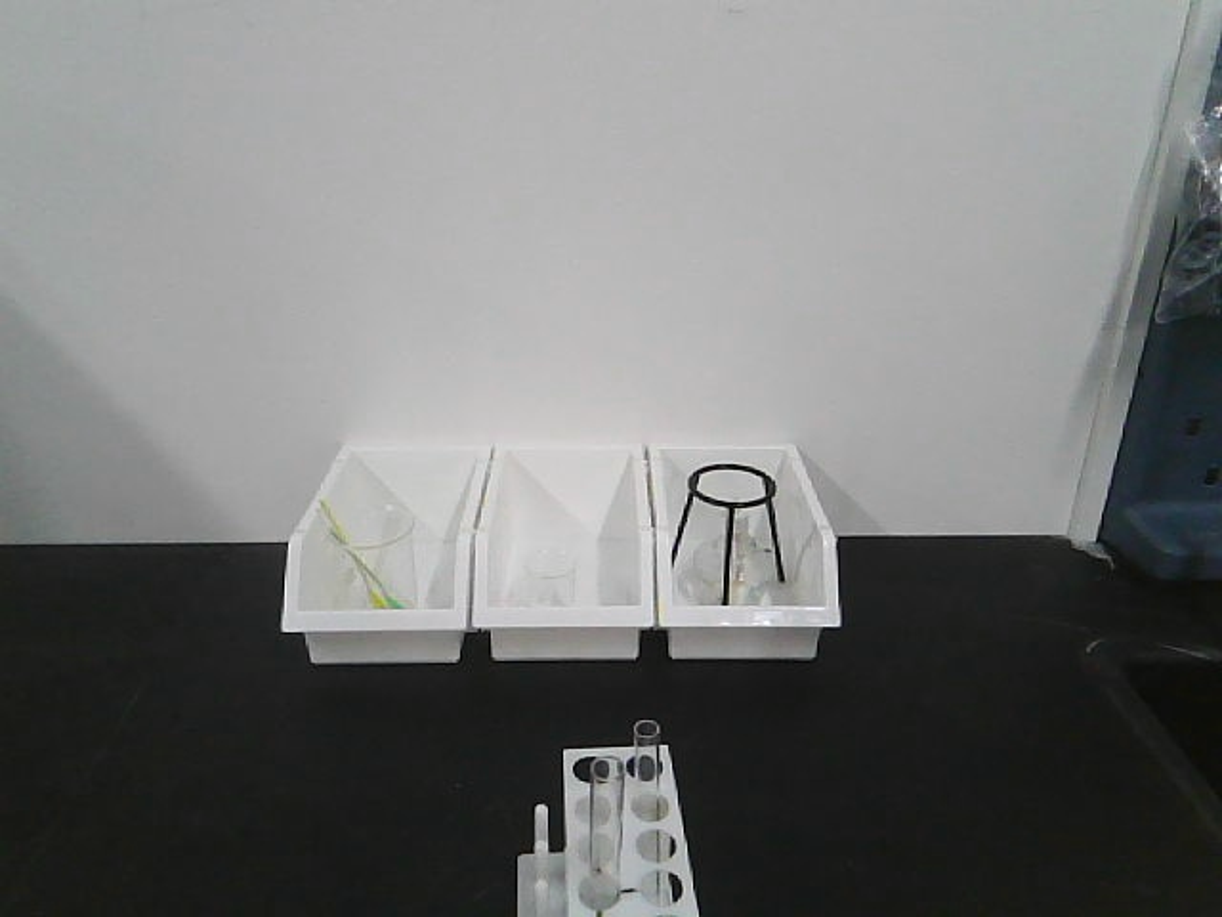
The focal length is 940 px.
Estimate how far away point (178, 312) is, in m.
0.923
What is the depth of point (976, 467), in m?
1.007
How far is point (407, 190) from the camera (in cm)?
87.4
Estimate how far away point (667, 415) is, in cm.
96.9
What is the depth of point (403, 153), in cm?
86.0
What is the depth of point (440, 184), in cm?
87.1
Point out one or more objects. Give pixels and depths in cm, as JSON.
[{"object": "clear flask in right bin", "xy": [736, 566], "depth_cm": 89.8}, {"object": "blue grey pegboard drying rack", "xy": [1165, 514], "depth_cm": 97.3}, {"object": "black wire tripod stand", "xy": [732, 484], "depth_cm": 98.1}, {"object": "yellow green stirring rod", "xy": [379, 589], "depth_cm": 90.3}]
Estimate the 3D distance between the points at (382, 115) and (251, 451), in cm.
37.2
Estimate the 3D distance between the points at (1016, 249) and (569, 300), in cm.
43.6
